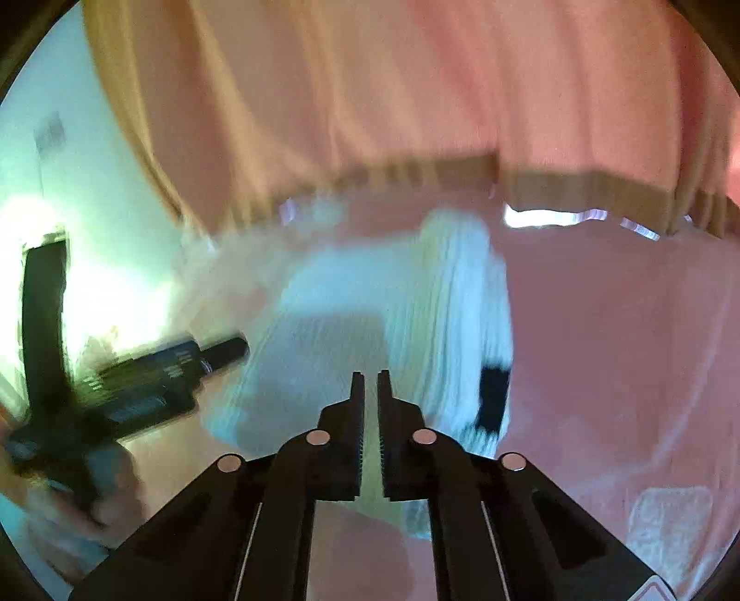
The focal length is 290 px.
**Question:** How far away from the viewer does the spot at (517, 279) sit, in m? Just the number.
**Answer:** 0.277

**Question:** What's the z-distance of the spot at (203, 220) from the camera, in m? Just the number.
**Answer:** 0.511

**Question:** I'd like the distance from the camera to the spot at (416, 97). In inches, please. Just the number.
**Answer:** 12.0

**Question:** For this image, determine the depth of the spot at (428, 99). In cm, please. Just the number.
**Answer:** 30.3

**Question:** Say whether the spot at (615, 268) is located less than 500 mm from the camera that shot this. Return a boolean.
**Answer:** true

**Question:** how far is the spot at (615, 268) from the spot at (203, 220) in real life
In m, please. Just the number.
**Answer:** 0.693

